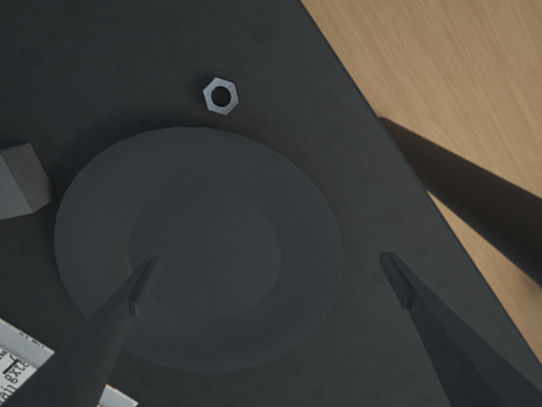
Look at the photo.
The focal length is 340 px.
Seen from the camera, which is farther off, the book at 4,367 or the nut at 212,101? the book
At what distance from the camera does the surface at 264,372 appear? around 25.9 cm
What's the distance from my viewpoint to the surface at 107,228? around 20.0 cm
Of the surface at 495,114 and the surface at 10,252, which sits deeper in the scene? the surface at 495,114
The surface at 444,106 — depth? around 105.4 cm
What depth does the camera see the surface at 222,238 at? around 20.9 cm
What's the distance between the nut at 212,101 and the book at 4,367? around 23.1 cm
